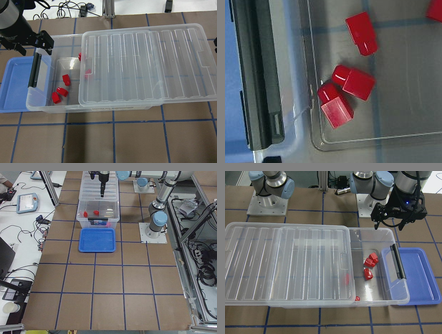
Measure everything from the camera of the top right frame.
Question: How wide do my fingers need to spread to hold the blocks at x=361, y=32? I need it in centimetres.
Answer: 3.3

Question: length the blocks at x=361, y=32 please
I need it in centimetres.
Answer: 5.8

